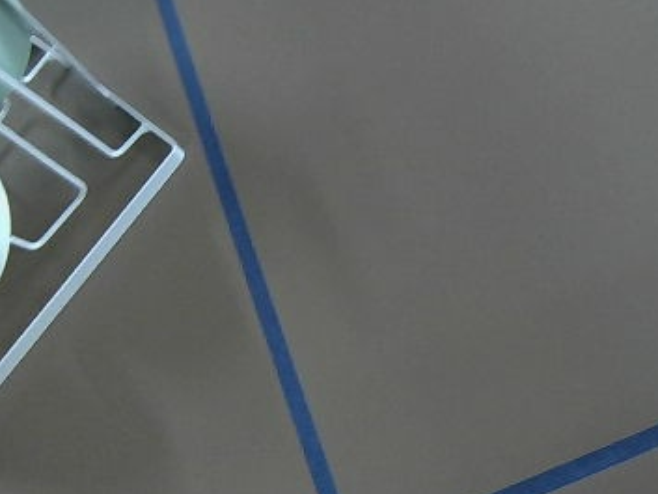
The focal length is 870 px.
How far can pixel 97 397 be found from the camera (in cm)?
47.8

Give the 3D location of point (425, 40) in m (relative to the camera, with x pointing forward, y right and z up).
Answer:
(0.494, 0.056, 0.119)

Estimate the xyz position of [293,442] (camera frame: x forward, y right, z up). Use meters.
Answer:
(0.451, -0.018, -0.101)

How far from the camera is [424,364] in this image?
44.8cm

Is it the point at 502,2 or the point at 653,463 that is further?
the point at 502,2

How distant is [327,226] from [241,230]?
0.157ft

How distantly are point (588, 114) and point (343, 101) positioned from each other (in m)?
0.137

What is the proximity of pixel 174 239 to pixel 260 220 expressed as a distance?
0.161ft

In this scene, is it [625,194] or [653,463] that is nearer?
[653,463]

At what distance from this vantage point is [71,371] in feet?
1.588

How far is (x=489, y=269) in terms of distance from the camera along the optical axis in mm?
454

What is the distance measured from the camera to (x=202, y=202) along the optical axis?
49.4 cm

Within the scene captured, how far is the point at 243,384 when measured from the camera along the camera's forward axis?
0.464 meters

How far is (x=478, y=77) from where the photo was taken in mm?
482

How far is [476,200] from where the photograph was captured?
46.5 centimetres

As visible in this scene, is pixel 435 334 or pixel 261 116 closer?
pixel 435 334

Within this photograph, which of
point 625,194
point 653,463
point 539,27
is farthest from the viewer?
point 539,27

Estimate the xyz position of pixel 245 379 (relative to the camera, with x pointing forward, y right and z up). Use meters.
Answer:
(0.464, -0.044, -0.070)

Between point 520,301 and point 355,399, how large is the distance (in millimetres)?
100

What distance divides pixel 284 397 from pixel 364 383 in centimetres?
4.3

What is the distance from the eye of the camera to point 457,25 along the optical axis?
19.39 inches

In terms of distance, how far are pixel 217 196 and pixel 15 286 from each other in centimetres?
12.1

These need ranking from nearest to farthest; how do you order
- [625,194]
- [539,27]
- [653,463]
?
[653,463]
[625,194]
[539,27]
